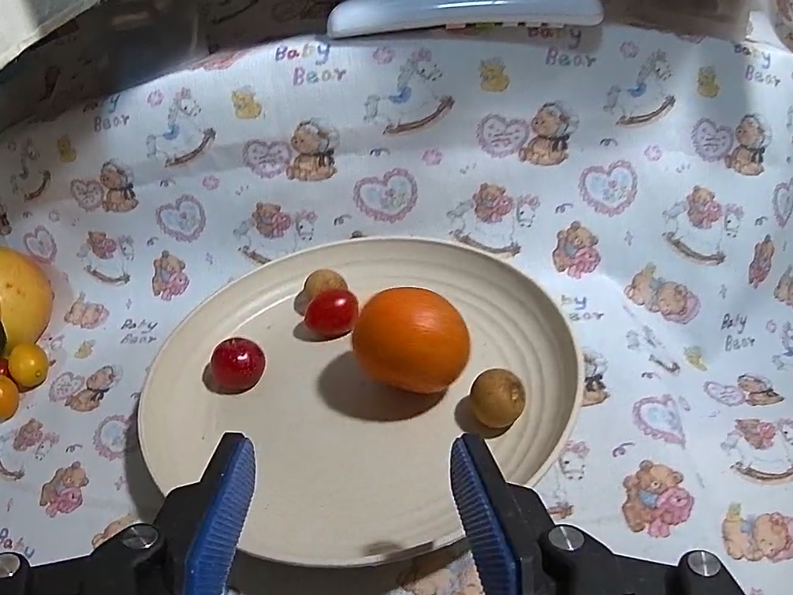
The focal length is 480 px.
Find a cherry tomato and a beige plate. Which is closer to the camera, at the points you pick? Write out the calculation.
Cherry tomato: pixel (236, 365), depth ≈ 22.4 cm
Beige plate: pixel (351, 454), depth ≈ 19.2 cm
Compare the depths: 19.2 < 22.4
Closer: beige plate
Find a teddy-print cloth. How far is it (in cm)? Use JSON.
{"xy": [679, 191], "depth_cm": 22.5}
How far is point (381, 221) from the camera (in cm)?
28.1
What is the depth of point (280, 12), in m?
0.295
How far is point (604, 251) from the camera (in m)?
0.259
